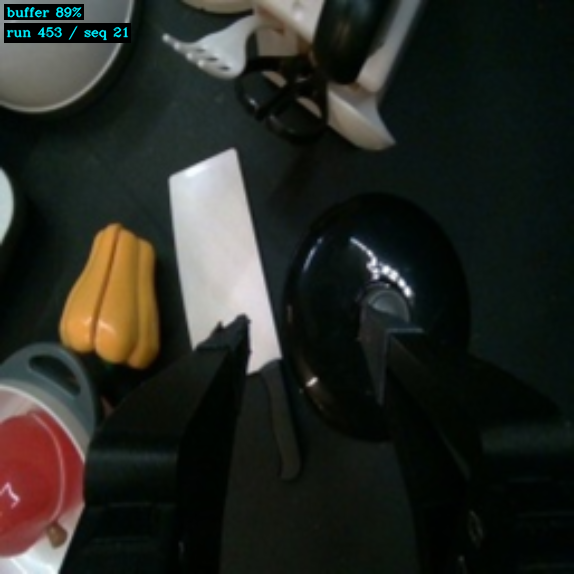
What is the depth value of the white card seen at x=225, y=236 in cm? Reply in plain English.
21.8 centimeters, roughly.
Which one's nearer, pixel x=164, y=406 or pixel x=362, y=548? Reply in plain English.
Looks like pixel x=164, y=406.
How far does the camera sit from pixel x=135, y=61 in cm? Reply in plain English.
Looks like 22.7 centimeters.
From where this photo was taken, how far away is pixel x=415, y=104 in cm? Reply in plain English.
The depth is 21.1 centimeters.
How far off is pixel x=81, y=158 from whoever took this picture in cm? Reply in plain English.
Roughly 22.4 centimeters.
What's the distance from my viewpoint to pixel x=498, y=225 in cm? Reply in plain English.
About 20.4 centimeters from the camera.
